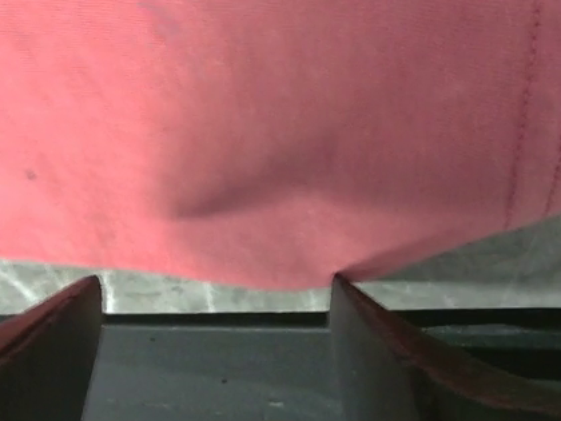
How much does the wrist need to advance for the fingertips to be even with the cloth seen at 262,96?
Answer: 1.7 cm
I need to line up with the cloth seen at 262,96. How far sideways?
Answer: right by 1.2 cm
